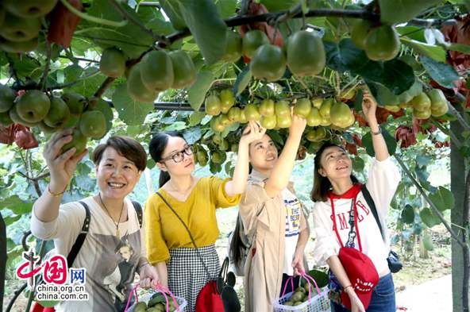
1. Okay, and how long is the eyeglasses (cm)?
15 centimeters
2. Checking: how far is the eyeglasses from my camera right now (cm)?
267 centimeters
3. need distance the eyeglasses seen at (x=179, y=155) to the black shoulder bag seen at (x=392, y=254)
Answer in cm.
107 centimeters
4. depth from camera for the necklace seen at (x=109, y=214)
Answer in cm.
232 centimeters
